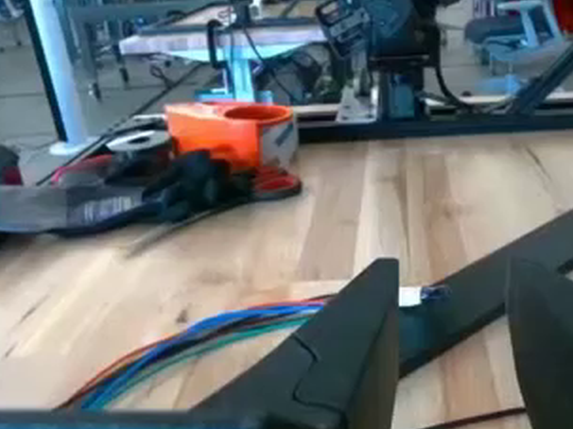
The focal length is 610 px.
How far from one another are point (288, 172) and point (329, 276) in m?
0.207

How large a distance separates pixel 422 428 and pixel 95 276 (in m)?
0.310

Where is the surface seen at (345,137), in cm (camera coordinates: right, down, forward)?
(7.3, -9.6, 75.3)

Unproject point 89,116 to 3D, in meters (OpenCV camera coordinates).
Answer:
(-1.111, -0.576, 3.779)

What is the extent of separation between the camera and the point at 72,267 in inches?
21.55

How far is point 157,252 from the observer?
54.9 centimetres

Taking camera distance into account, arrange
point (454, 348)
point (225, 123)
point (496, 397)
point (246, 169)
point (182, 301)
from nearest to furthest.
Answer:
point (496, 397) → point (454, 348) → point (182, 301) → point (246, 169) → point (225, 123)

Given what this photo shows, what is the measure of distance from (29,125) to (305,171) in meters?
3.562

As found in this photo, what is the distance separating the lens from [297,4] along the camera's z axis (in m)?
2.475

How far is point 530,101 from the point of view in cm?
69.2

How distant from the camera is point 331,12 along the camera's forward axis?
0.567m

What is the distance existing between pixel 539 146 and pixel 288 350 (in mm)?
650

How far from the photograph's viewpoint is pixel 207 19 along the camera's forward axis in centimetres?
232.7

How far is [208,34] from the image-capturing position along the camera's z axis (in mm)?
2204

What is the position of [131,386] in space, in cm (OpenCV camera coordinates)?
(-8.9, 10.1, 39.2)

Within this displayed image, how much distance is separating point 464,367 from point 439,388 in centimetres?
2.3

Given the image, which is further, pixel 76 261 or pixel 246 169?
pixel 246 169

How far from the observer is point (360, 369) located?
0.215 feet

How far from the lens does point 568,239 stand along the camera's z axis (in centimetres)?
45.1

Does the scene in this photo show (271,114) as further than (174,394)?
Yes

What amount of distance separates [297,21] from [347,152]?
1.618 metres

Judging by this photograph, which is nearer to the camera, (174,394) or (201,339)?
(174,394)

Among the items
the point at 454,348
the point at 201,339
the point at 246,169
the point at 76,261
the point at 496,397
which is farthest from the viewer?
the point at 246,169
